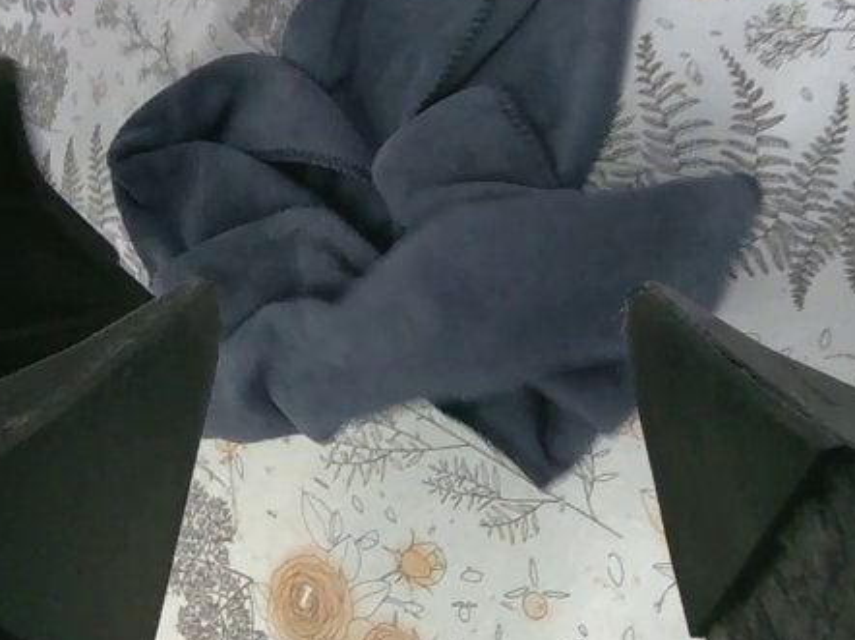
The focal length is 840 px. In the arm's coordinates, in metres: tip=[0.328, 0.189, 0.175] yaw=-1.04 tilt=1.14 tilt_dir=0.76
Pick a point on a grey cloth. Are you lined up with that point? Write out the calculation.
Grey cloth: at (353, 173)
Spot straight below the gripper: (637, 334)
Error right in the picture ≈ -0.105 m
Error up in the picture ≈ 0.064 m
Picture right, in the arm's axes = (cos(yaw), sin(yaw)) = (cos(-1.04), sin(-1.04)) = (0.506, -0.862)
Picture up, in the arm's axes = (-sin(yaw), cos(yaw)) = (0.862, 0.506)
Move = error right × picture right + error up × picture up = -0.105 × (0.506, -0.862) + 0.064 × (0.862, 0.506) = (0.002, 0.123) m
Goal = tip + move = (0.328, 0.189) + (0.002, 0.123) = (0.330, 0.312) m
Length of the move = √(0.002² + 0.123²) = 0.123 m
Lined up (within 0.02 m)? 0.123 ≥ 0.02, so no
